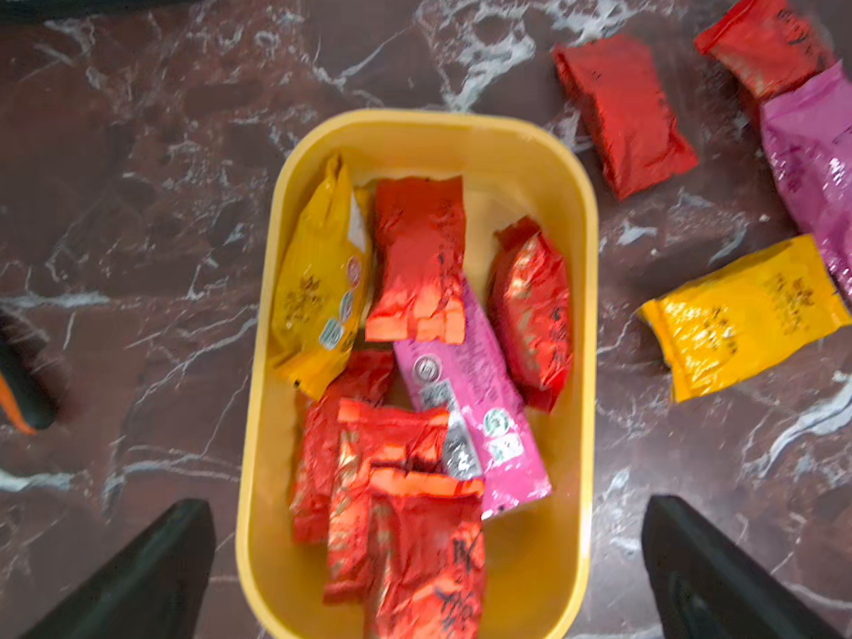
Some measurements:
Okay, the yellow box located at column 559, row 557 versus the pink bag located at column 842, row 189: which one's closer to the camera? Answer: the yellow box
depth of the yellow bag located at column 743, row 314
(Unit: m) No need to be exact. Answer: 0.25m
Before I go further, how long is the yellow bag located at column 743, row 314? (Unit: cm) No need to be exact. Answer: 11cm
